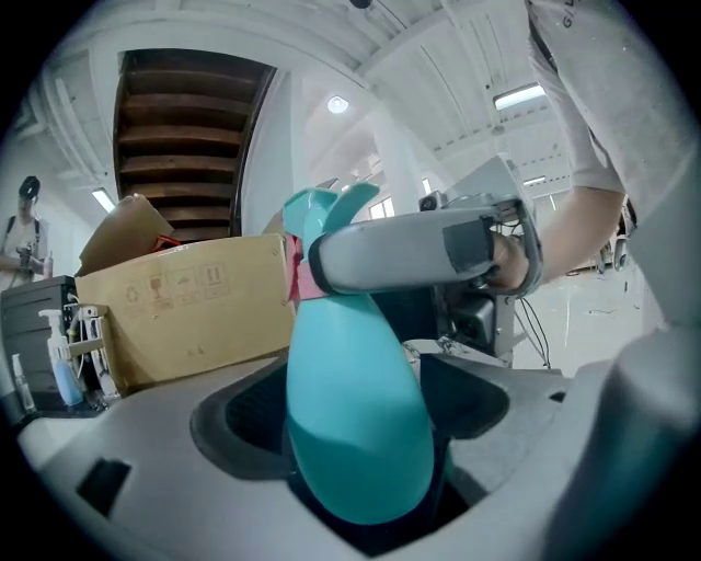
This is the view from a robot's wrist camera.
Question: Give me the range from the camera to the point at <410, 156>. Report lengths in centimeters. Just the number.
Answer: 117.3

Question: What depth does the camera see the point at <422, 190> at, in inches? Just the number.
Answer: 45.9

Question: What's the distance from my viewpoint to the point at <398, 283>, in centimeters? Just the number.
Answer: 6.0

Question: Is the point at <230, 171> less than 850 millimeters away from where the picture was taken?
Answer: Nope

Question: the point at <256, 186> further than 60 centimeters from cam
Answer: Yep

